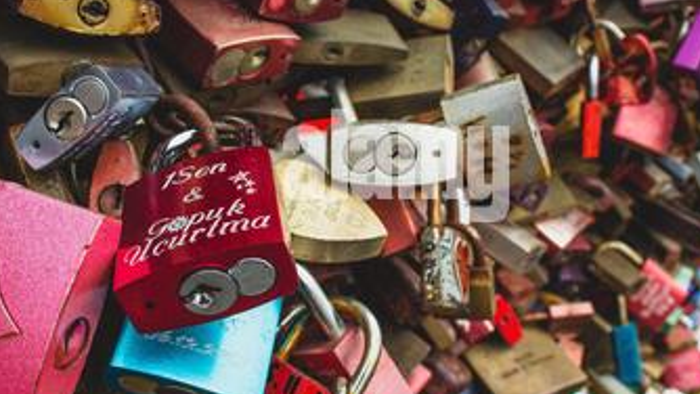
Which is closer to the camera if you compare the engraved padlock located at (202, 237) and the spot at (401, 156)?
The engraved padlock located at (202, 237)
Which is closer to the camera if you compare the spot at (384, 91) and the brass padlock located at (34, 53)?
The brass padlock located at (34, 53)
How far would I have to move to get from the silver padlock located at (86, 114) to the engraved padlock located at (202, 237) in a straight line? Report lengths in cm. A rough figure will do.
Approx. 6 cm
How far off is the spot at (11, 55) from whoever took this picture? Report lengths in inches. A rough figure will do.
Approx. 15 in
